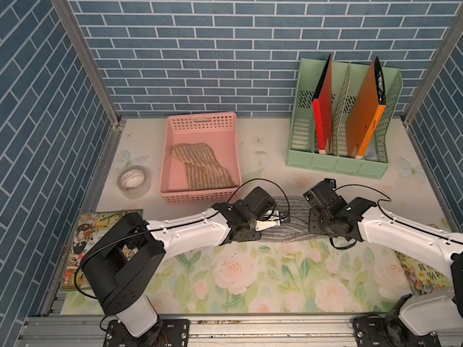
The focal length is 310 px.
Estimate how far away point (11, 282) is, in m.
0.718
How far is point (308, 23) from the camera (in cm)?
96.0
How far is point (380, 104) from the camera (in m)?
0.828
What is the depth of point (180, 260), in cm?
87.5
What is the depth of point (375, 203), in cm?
62.5
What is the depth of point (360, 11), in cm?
93.1
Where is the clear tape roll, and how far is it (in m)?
(134, 180), 1.037 m
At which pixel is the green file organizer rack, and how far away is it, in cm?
(302, 152), 102.8 cm
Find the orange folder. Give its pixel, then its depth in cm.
(366, 112), 84.8 cm
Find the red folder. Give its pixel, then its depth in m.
(323, 104), 0.889 m
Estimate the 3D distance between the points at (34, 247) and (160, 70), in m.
0.657
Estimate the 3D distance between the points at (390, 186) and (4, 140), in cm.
110.0
